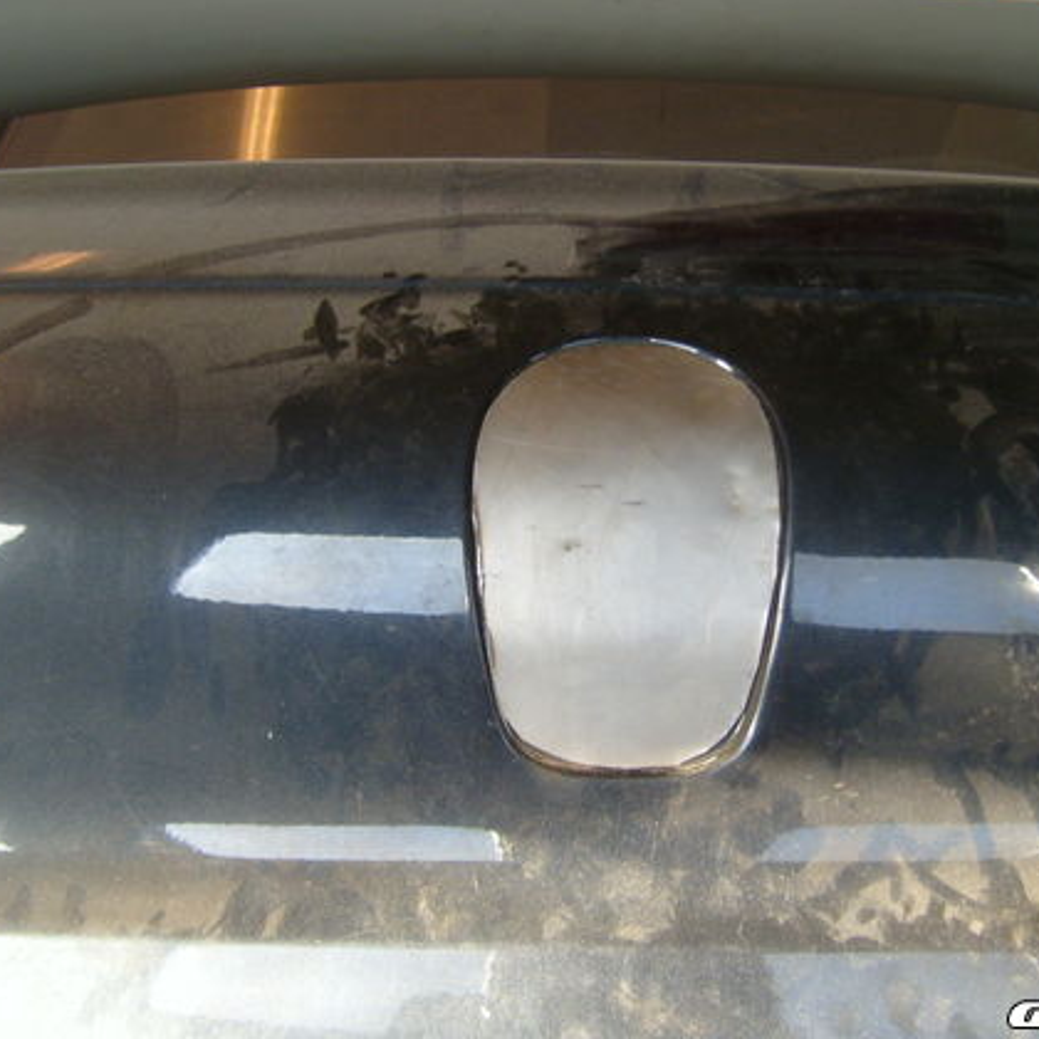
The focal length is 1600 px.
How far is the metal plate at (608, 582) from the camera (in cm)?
64.0
